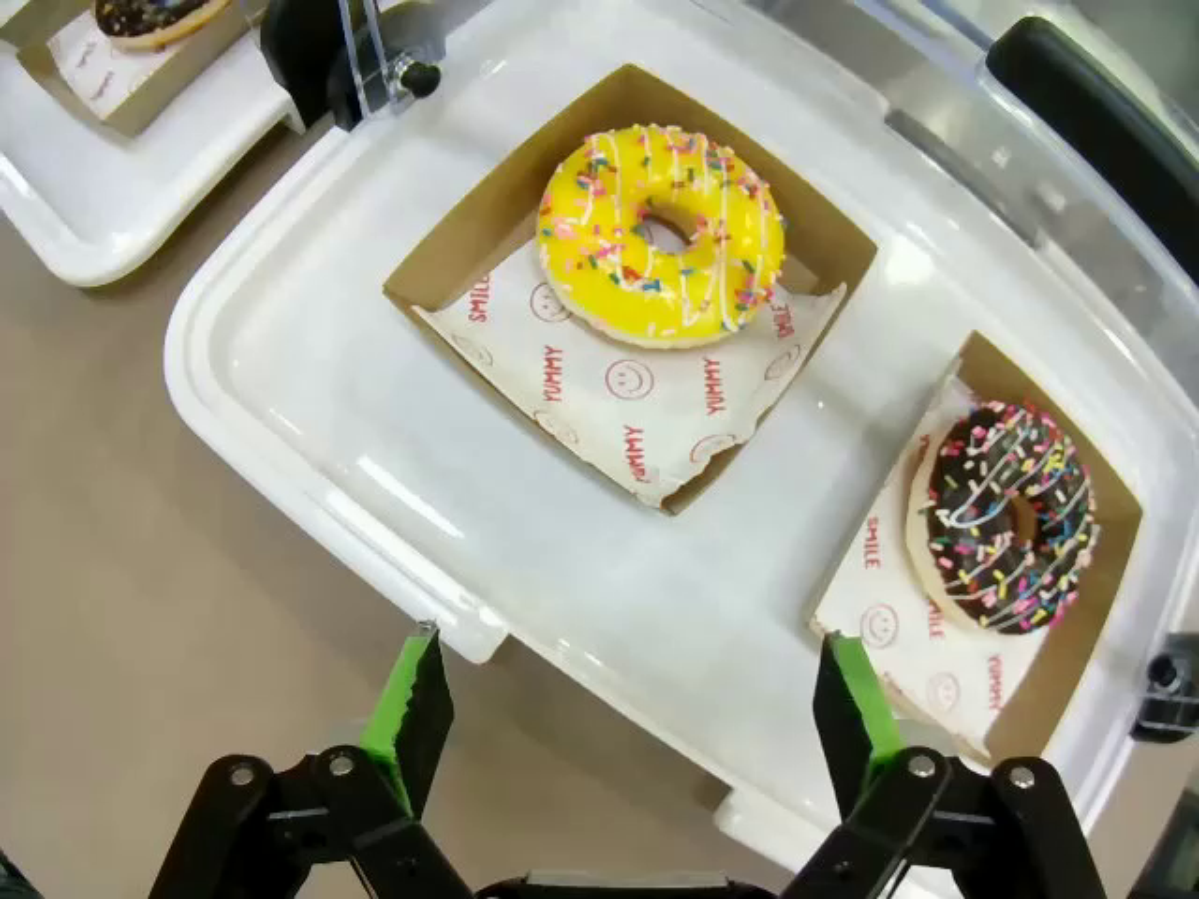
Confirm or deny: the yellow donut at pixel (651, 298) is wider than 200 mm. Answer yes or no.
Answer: No
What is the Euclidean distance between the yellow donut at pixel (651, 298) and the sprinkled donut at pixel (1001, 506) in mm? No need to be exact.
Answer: Around 152 mm.
